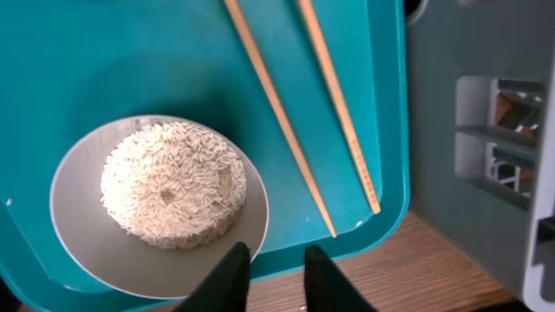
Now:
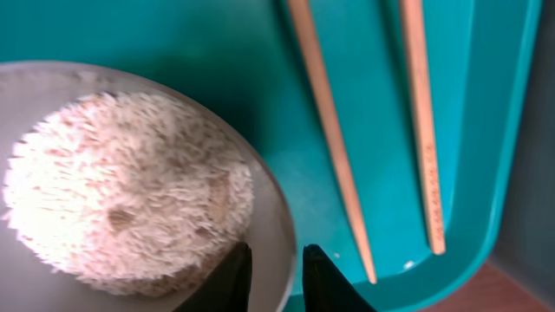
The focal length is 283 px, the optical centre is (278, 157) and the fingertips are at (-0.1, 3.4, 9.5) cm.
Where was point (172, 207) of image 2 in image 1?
[197, 188]
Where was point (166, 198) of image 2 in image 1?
[193, 182]
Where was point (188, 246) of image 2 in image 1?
[208, 214]
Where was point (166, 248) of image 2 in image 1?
[194, 214]
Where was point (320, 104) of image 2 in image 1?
[279, 120]
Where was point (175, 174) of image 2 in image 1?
[198, 168]
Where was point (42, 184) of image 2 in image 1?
[122, 179]
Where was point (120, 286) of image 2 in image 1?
[167, 242]
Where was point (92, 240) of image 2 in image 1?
[151, 210]
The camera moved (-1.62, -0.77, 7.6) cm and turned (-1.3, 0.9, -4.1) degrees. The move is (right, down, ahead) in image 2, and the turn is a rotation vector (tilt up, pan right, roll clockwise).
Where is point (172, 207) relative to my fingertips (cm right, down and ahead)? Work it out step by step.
Same point in image 1: (197, 188)
Lens distortion: small
Without the rotation = (197, 188) rotated by (1.3, -0.9, 4.1) degrees = (191, 176)
Disparity in y = 176 - 207 = -31 px
Pixels from centre = 176 - 157 = 19 px
Depth = (focal length × move down - pixels from centre × move ahead) / disparity = (283 × (-0.77) - 19 × 7.6) / (-31) = (-217.91 - 144.4) / (-31) = -362.31 / (-31) = 11.7 cm
Right of the camera = (x - centre x) × depth / focal length = (172 - 278) × 11.7 / 283 = -4.4 cm
Down from the camera = (y - centre y) × depth / focal length = (207 - 157) × 11.7 / 283 = 2.1 cm
Offset = (right, down, depth) - fingertips = (-4.4, 2.1, 11.7) - (-0.1, 3.4, 9.5) = (-4.3, -1.3, 2.2) cm
Would closing now pinch that exact spot? no
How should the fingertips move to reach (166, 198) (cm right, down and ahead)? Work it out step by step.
Same point in image 1: (193, 182)
Lens distortion: small
Without the rotation = (193, 182) rotated by (1.3, -0.9, 4.1) degrees = (187, 169)
Disparity in y = 169 - 198 = -29 px
Pixels from centre = 169 - 157 = 12 px
Depth = (focal length × move down - pixels from centre × move ahead) / disparity = (283 × (-0.77) - 12 × 7.6) / (-29) = (-217.91 - 91.2) / (-29) = -309.11 / (-29) = 10.7 cm
Right of the camera = (x - centre x) × depth / focal length = (166 - 278) × 10.7 / 283 = -4.2 cm
Down from the camera = (y - centre y) × depth / focal length = (198 - 157) × 10.7 / 283 = 1.6 cm
Offset = (right, down, depth) - fingertips = (-4.2, 1.6, 10.7) - (-0.1, 3.4, 9.5) = (-4.1, -1.8, 1.2) cm
Would closing now pinch that exact spot? no
